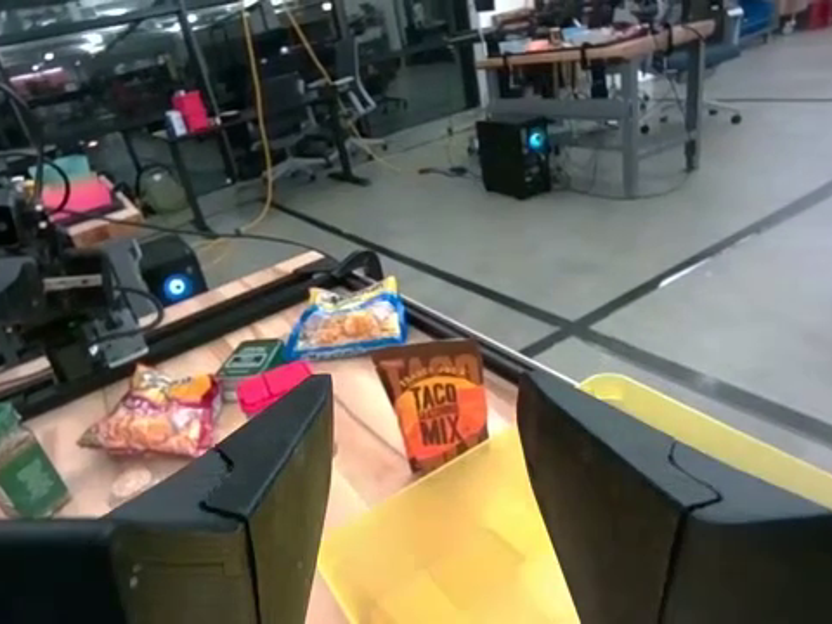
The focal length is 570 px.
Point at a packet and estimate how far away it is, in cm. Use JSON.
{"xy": [430, 371], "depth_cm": 41.2}
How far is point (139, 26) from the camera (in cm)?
411.8
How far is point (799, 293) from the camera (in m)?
2.080
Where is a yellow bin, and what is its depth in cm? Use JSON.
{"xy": [442, 560], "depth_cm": 38.2}
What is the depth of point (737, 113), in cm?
418.4
